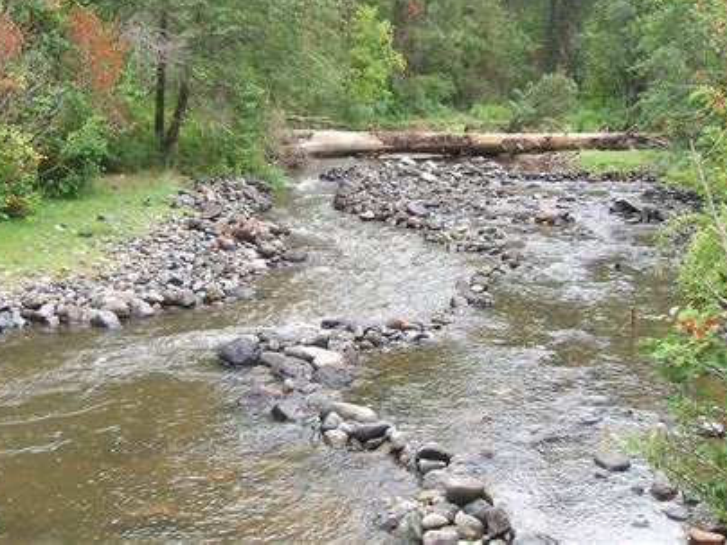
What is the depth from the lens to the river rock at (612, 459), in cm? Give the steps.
Opposite edges: (596, 453), (629, 468)
True size parallel to the image plane ≈ 38.1 cm
Size in the image = √((629 − 596)² + (468 − 453)²) = 36 px
Focal length ≈ 840 px
Depth = focal length × true size / size in the image = 840 × 38.1 / 36 = 889.0 cm
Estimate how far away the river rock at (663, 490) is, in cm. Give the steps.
Opposite edges: (649, 490), (677, 490)
True size parallel to the image plane ≈ 26.7 cm
Size in the image = 677 − 649 = 28 px
Depth = focal length × true size / size in the image = 840 × 26.7 / 28 = 801.0 cm
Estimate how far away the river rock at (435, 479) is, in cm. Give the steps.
Opposite edges: (422, 476), (451, 476)
True size parallel to the image plane ≈ 28.0 cm
Size in the image = 451 − 422 = 29 px
Depth = focal length × true size / size in the image = 840 × 28.0 / 29 = 811.0 cm
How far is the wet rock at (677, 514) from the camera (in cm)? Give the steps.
Opposite edges: (662, 509), (689, 516)
True size parallel to the image plane ≈ 25.8 cm
Size in the image = √((689 − 662)² + (516 − 509)²) = 28 px
Depth = focal length × true size / size in the image = 840 × 25.8 / 28 = 774.0 cm
